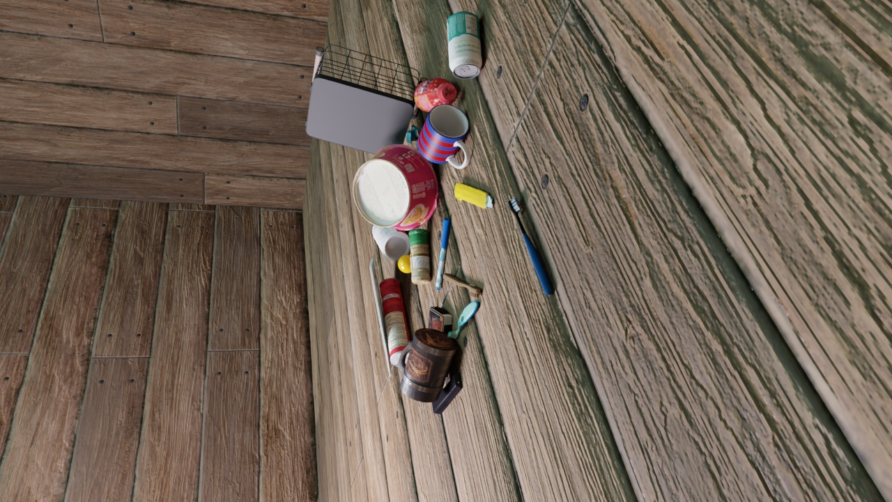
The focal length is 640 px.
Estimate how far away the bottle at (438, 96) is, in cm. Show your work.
Edges: (413, 94), (457, 94)
Actual size parallel to the image plane ≈ 8.2 cm
Size in pixels = 457 − 413 = 44 px
Distance = focal length × actual size / size in pixels = 640 × 8.2 / 44 = 119.3 cm
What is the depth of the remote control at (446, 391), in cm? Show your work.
Edges: (460, 374), (435, 413)
Actual size parallel to the image plane ≈ 8.5 cm
Size in pixels = √((460 − 435)² + (413 − 374)²) = 46 px
Distance = focal length × actual size / size in pixels = 640 × 8.5 / 46 = 118.3 cm
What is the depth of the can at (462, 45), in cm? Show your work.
Edges: (461, 11), (467, 79)
Actual size parallel to the image plane ≈ 11.3 cm
Size in pixels = √((467 − 461)² + (79 − 11)²) = 68 px
Distance = focal length × actual size / size in pixels = 640 × 11.3 / 68 = 106.4 cm
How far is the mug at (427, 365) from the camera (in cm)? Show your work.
Edges: (438, 330), (411, 399)
Actual size parallel to the image plane ≈ 13.3 cm
Size in pixels = √((438 − 411)² + (399 − 330)²) = 74 px
Distance = focal length × actual size / size in pixels = 640 × 13.3 / 74 = 115.0 cm
